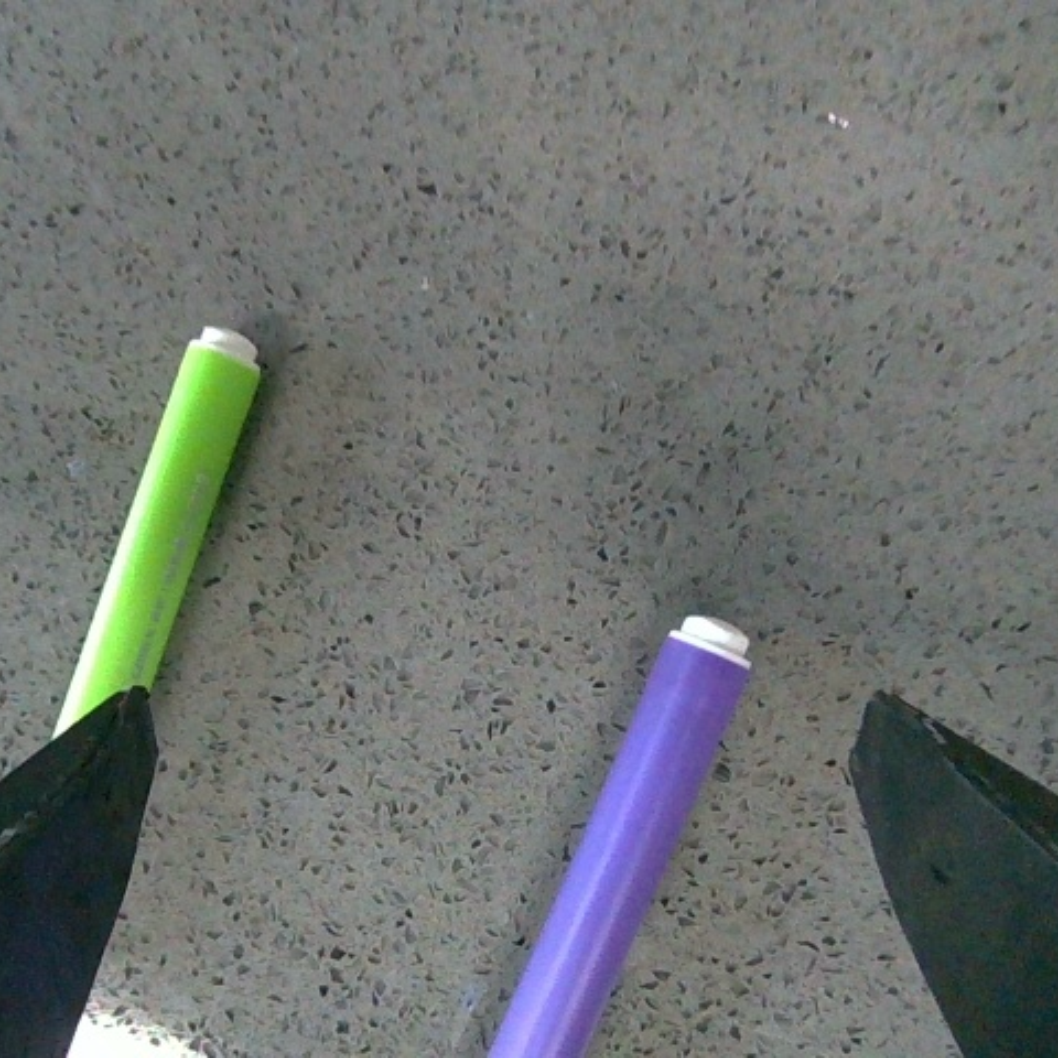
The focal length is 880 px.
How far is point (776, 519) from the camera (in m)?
0.164
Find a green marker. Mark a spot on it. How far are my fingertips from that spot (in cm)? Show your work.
Where the fingertips would meet: at (493, 727), depth ≈ 10.2 cm
Green marker: at (219, 375), depth ≈ 17.1 cm
Ahead = object depth − fingertip depth = 17.1 − 10.2 = 6.9 cm
Right of the fingertips ≈ -4.7 cm
Down from the fingertips ≈ -5.4 cm
Total distance = √(ahead² + right² + down²) = √(6.9² + (-4.7)² + (-5.4)²) = 9.9 cm
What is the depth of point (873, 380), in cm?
16.4
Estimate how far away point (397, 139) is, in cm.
18.4
